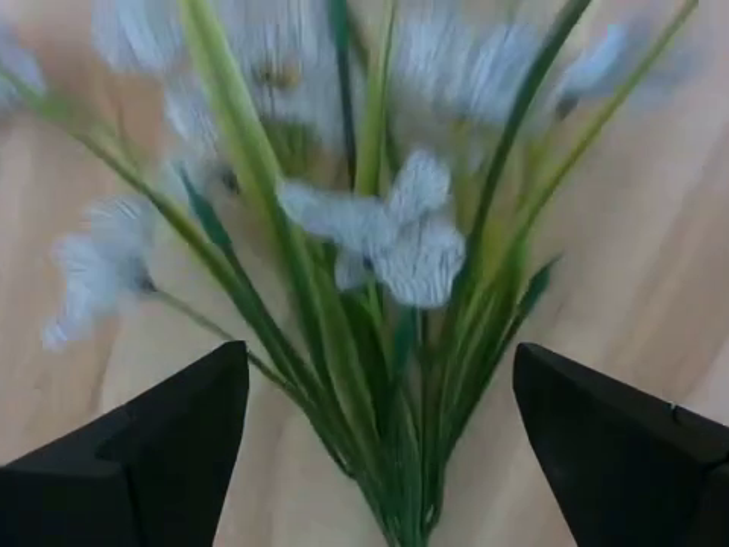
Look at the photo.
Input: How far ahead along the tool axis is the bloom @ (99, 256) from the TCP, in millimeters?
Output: Approximately 49 millimeters.
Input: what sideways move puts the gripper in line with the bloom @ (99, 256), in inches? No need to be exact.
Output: Left by 3 inches.
